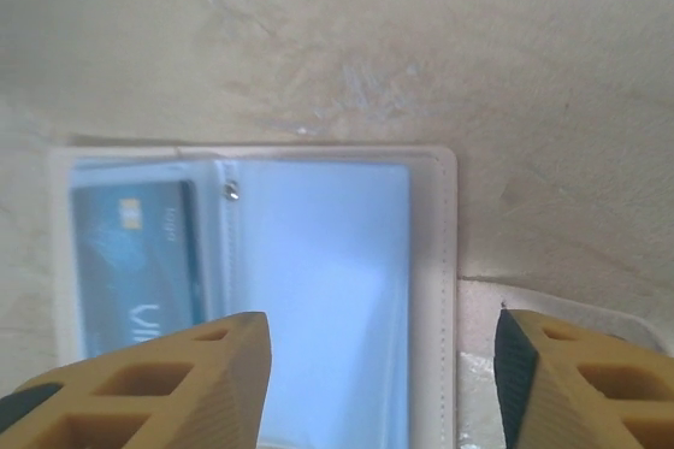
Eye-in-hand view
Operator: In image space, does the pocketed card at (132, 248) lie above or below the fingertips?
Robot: Above.
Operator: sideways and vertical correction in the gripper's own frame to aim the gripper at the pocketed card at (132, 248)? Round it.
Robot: Left: 10 centimetres, down: 4 centimetres.
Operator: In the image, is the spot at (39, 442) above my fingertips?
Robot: No.
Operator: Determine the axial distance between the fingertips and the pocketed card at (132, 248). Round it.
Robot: 8 centimetres.
